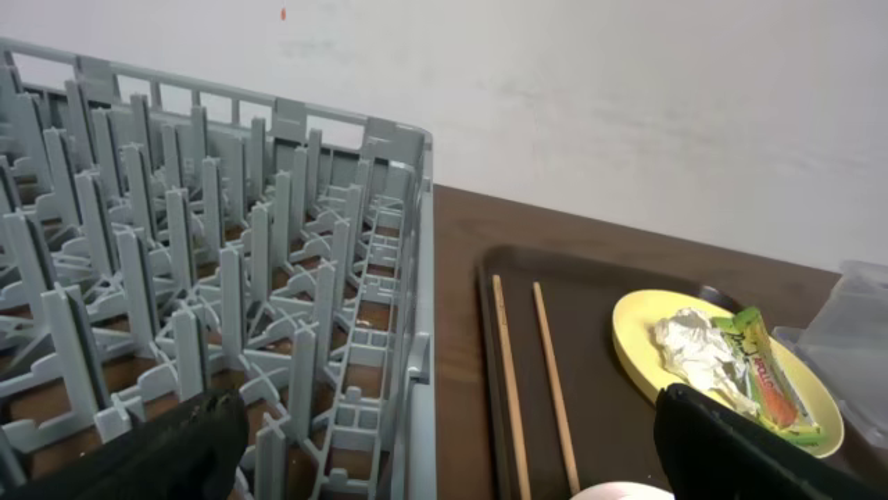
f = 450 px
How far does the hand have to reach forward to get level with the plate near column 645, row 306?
12.0in forward.
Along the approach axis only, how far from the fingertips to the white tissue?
That'd be 8.9in.
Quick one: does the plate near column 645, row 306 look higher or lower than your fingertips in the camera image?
The plate near column 645, row 306 is higher in the camera image.
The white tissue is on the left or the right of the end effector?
right
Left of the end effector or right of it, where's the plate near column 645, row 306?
Right, judging by the image.
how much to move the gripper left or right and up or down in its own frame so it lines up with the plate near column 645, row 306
You'd move 7.7in right and 6.8in down.
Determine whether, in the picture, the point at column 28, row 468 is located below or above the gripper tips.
The point at column 28, row 468 appears below the gripper tips in the picture.
